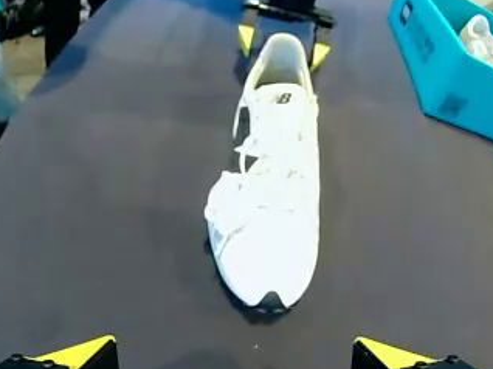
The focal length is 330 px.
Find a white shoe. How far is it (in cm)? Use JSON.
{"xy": [261, 211], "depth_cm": 27.4}
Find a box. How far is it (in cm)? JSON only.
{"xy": [464, 92], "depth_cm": 39.0}
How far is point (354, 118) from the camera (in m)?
0.433
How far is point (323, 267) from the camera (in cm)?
33.2
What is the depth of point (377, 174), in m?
0.392
